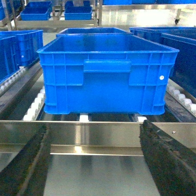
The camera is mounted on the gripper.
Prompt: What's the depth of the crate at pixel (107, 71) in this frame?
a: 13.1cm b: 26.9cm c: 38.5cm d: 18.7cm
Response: c

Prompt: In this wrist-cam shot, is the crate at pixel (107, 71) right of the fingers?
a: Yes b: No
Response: a

